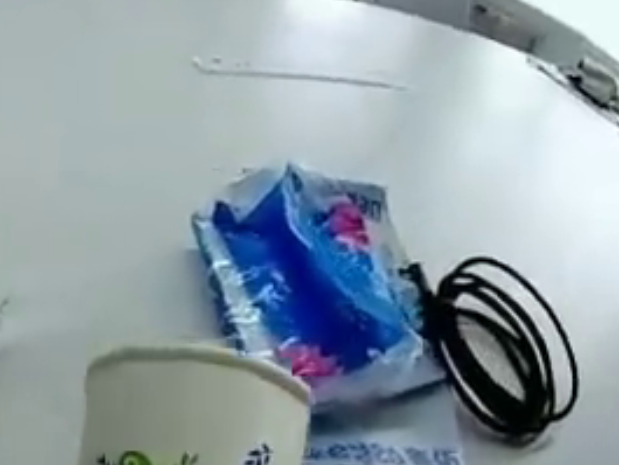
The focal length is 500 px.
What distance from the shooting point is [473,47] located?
4.020 feet

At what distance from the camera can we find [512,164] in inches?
22.74

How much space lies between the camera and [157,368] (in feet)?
0.331

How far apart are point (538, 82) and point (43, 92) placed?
1222 mm

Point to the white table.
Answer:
(113, 106)

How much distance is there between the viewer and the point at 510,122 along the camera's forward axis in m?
0.735

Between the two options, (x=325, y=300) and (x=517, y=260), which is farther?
(x=517, y=260)

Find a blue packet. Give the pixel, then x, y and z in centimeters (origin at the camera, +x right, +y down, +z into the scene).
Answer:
(314,281), at (0.2, 2.4, 24.3)

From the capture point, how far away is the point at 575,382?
0.268 m

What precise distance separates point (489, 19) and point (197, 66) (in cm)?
233.5

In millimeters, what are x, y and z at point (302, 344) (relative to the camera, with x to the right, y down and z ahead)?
(-3, 52, 226)

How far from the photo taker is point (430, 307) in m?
0.271

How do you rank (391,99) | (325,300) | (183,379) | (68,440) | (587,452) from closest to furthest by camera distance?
1. (183,379)
2. (68,440)
3. (325,300)
4. (587,452)
5. (391,99)

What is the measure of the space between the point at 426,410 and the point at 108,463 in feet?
0.579

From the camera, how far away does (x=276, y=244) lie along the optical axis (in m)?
0.265

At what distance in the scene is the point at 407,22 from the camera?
1.186 metres

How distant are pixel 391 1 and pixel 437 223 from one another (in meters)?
1.425

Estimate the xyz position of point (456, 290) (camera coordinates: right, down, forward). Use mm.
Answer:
(90, 31, 288)

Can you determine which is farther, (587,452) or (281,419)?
(587,452)

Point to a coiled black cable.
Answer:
(505,346)
